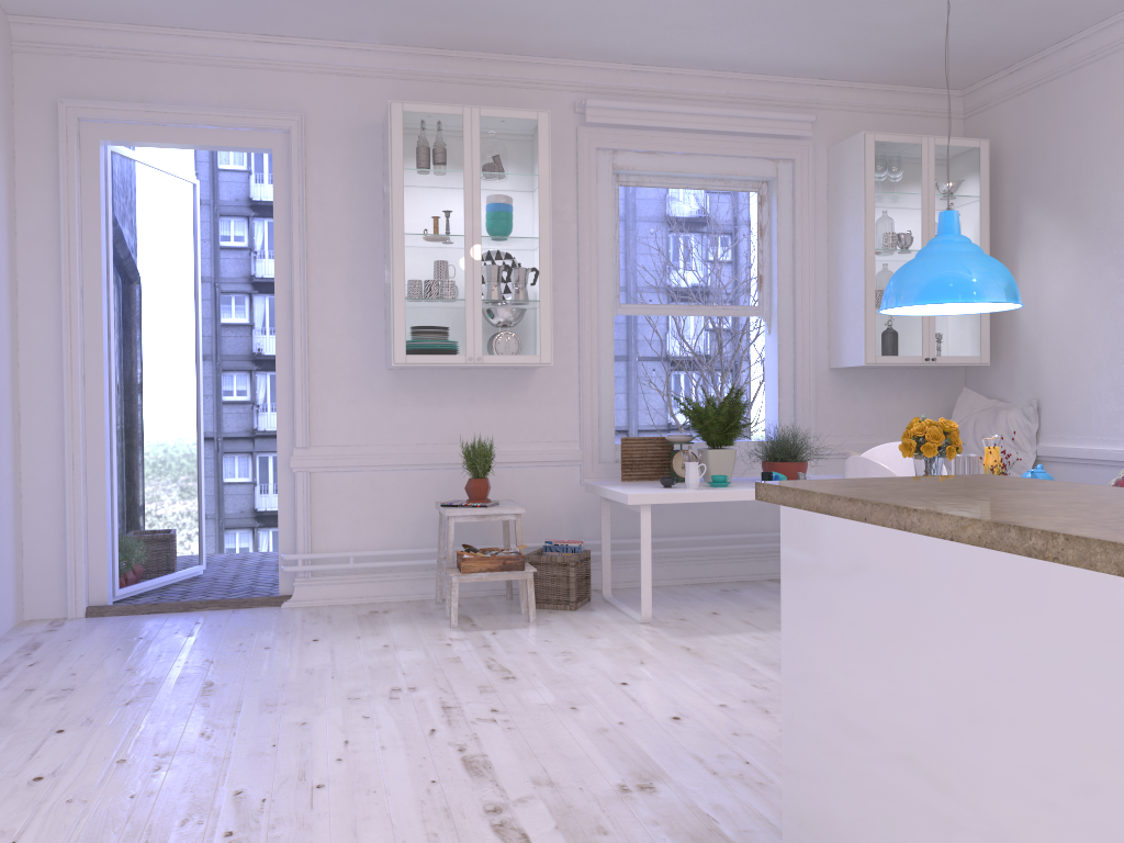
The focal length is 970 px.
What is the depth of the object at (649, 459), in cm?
525.0
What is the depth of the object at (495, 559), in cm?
465.6
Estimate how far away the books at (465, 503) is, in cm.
486.6
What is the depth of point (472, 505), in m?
4.861
